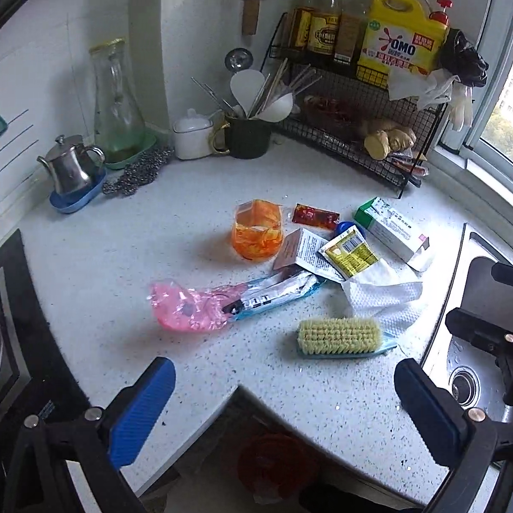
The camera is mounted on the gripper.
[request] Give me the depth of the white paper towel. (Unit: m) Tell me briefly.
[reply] 0.283 m.
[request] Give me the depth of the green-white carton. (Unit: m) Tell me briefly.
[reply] 0.346 m.
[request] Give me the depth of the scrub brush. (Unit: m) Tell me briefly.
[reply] 0.249 m.
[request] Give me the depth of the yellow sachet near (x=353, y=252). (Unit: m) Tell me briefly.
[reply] 0.319 m.
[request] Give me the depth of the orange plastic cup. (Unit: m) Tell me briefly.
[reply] 0.275 m.
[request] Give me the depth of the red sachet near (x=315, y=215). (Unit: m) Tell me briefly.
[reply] 0.369 m.
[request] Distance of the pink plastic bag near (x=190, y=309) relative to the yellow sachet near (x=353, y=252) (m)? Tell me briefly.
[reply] Straight line: 0.209 m.
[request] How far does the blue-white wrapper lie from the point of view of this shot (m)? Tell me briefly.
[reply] Looks like 0.275 m.
